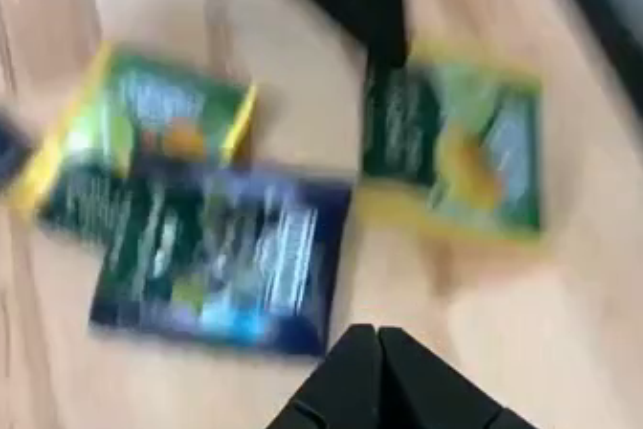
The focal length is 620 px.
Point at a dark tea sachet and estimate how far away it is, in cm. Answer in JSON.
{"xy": [224, 246], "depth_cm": 19.9}
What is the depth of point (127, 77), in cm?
22.5
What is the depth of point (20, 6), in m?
0.24
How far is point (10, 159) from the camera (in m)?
0.21
